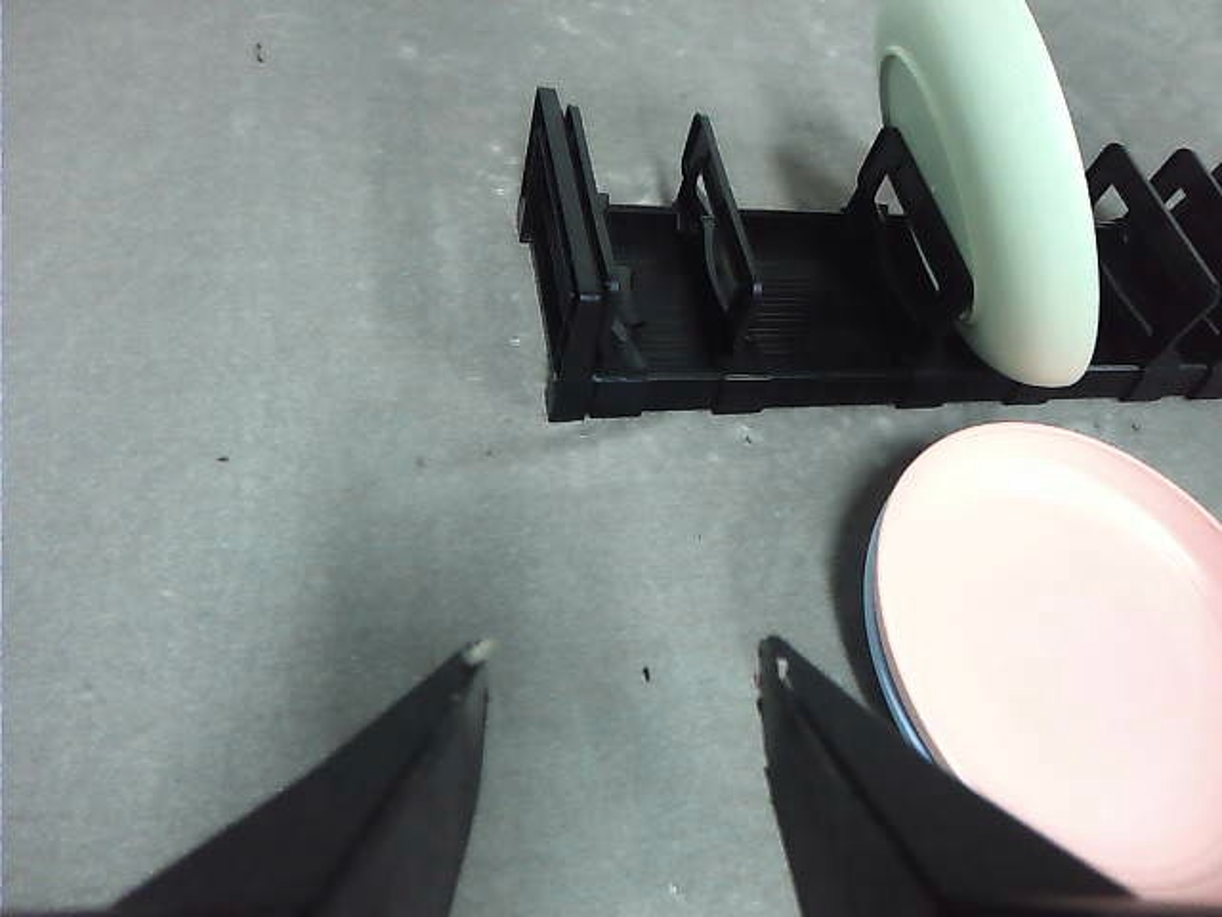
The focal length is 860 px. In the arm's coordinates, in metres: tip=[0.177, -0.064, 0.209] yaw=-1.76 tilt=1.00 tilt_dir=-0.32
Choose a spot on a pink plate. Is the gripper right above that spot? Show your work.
Pink plate: pixel (1051, 572)
Where the gripper would land: (511, 902)
Gap right in the picture ≈ 0.222 m
Gap up in the picture ≈ 0.132 m
Picture right, in the arm's axes = (cos(yaw), sin(yaw)) = (cos(-1.76), sin(-1.76)) = (-0.188, -0.982)
Picture up, in the arm's axes = (-sin(yaw), cos(yaw)) = (0.982, -0.188)
Move = gap right * picture right + gap up * picture up = 0.222 * (-0.188, -0.982) + 0.132 * (0.982, -0.188) = (0.088, -0.243) m
Goal = tip + move = (0.177, -0.064) + (0.088, -0.243) = (0.265, -0.307) m
Length of the move = sqrt(0.088^2 + (-0.243)^2) = 0.258 m
Lined up (within 0.02 m)? 0.258 >= 0.02, so no
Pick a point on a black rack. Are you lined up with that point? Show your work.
Black rack: pixel (697, 304)
Where the gripper would land: (511, 902)
Gap right in the picture ≈ 0.069 m
Gap up in the picture ≈ 0.257 m
Picture right, in the arm's axes = (cos(yaw), sin(yaw)) = (cos(-1.76), sin(-1.76)) = (-0.188, -0.982)
Picture up, in the arm's axes = (-sin(yaw), cos(yaw)) = (0.982, -0.188)
Move = gap right * picture right + gap up * picture up = 0.069 * (-0.188, -0.982) + 0.257 * (0.982, -0.188) = (0.239, -0.116) m
Goal = tip + move = (0.177, -0.064) + (0.239, -0.116) = (0.416, -0.180) m
Length of the move = sqrt(0.239^2 + (-0.116)^2) = 0.266 m
Lined up (within 0.02 m)? 0.266 >= 0.02, so no
